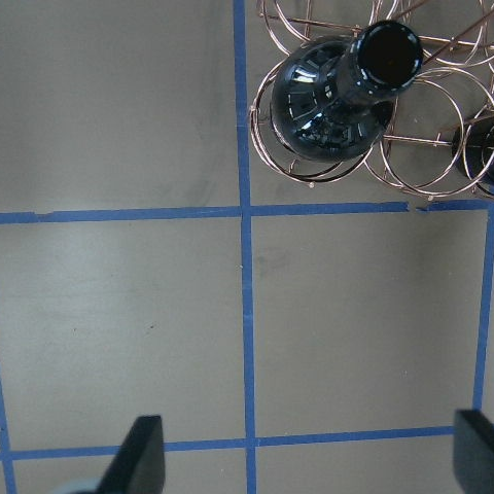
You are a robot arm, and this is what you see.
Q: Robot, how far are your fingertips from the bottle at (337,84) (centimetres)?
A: I estimate 15.0 cm.
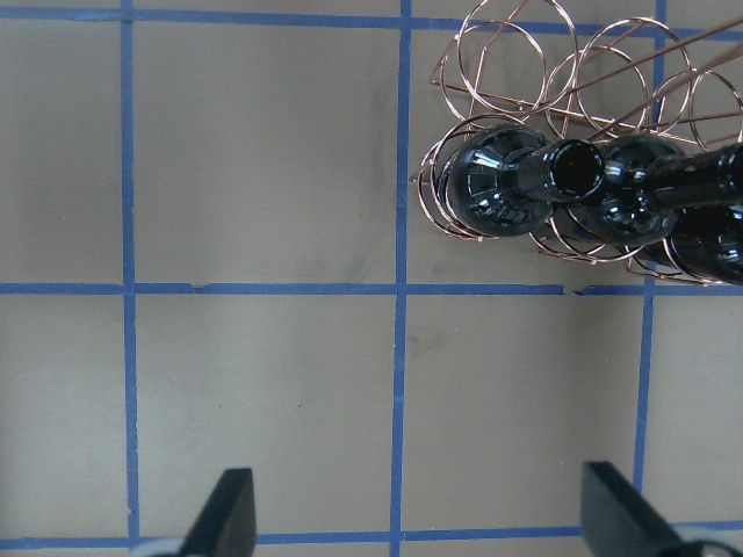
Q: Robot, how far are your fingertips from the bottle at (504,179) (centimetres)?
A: I estimate 20.2 cm.
